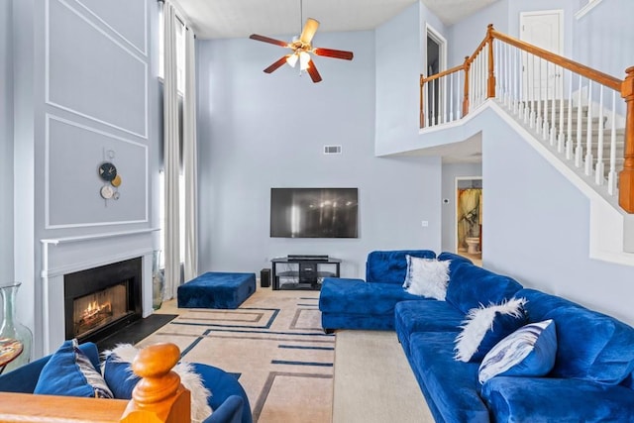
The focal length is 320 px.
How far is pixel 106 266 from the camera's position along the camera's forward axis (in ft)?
11.1

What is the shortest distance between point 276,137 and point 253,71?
127 centimetres

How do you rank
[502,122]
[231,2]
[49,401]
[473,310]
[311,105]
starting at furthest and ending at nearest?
[311,105]
[231,2]
[502,122]
[473,310]
[49,401]

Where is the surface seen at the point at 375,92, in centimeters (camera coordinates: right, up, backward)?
(105, 211, -571)

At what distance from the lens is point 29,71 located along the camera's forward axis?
2.54 metres

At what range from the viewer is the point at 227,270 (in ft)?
19.6

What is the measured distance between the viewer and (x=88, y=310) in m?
3.29

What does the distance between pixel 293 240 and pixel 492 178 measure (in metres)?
3.44

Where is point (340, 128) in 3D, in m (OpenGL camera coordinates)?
(0.42, 1.50, -5.82)

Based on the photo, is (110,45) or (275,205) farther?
(275,205)

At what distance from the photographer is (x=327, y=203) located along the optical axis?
5.73 meters

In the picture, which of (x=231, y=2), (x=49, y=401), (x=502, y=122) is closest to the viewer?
(x=49, y=401)

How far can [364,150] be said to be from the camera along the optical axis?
5785 mm

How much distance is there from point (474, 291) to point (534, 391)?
1295 mm

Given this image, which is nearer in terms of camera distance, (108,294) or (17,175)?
(17,175)

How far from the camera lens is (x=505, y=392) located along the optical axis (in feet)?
4.78

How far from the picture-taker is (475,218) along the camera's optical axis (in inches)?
355

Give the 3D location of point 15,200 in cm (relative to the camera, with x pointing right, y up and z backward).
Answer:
(-240, 9, -256)

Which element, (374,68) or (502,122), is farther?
(374,68)

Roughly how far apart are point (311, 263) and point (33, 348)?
3.65m

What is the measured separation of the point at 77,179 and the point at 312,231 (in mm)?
3526

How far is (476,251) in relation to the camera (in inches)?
339

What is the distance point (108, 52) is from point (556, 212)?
444 cm
